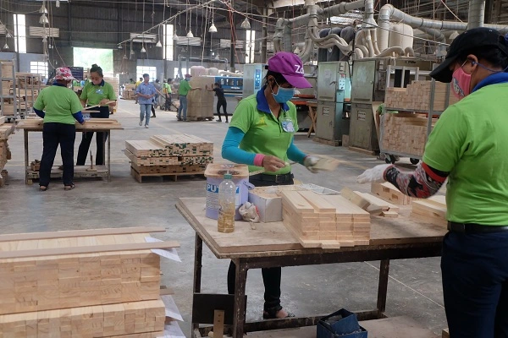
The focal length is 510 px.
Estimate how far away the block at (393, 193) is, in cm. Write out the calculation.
Edge pixels: (371, 183), (409, 204)
Actual span ≈ 24.6 cm
Span in the image = √((409 − 371)² + (204 − 183)²) = 43 px
Depth = focal length × actual span ÷ span in the image = 510 × 24.6 ÷ 43 = 291.8 cm
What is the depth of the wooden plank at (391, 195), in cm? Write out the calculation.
Edge pixels: (372, 183), (410, 204)
Actual span ≈ 24.6 cm
Span in the image = √((410 − 372)² + (204 − 183)²) = 43 px
Depth = focal length × actual span ÷ span in the image = 510 × 24.6 ÷ 43 = 291.8 cm
